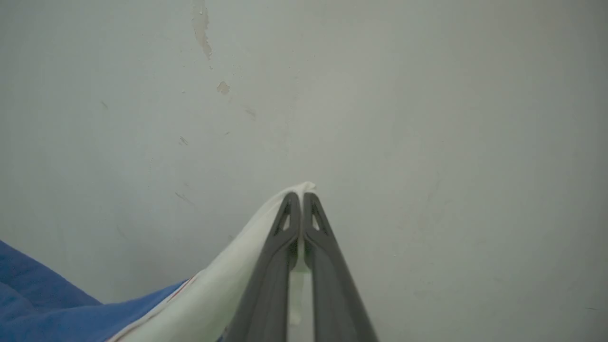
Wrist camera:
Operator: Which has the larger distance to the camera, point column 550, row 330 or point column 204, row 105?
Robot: Point column 550, row 330.
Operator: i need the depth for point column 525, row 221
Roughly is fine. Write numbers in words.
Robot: Thirty-six centimetres.
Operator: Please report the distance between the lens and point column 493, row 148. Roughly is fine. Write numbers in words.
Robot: Thirty-two centimetres.
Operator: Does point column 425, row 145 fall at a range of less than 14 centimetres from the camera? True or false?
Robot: False.
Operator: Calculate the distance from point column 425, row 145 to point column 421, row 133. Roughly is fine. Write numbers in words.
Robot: Two centimetres.
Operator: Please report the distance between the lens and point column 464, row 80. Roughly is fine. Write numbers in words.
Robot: Thirty centimetres.
